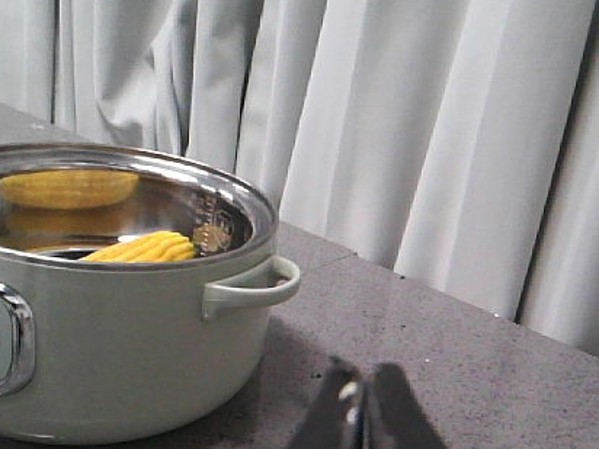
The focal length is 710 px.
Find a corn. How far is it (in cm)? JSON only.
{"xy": [95, 188], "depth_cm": 57.7}
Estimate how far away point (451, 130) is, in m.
0.746
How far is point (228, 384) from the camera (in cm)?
47.7
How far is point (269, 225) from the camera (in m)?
0.504
